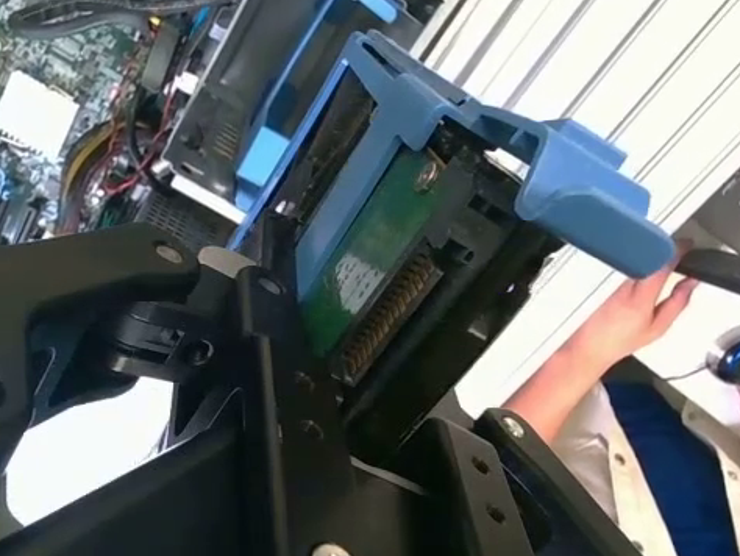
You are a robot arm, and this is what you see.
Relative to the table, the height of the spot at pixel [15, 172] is 2.7 centimetres.
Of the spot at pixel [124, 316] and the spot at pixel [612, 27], the spot at pixel [612, 27] is lower.
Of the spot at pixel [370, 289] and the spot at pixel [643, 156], the spot at pixel [643, 156] is lower.
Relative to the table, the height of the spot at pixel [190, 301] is 33.7 centimetres.
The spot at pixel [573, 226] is 35.2 centimetres above the table.
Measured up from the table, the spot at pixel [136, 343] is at 34.5 centimetres.
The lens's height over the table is 42.9 centimetres.
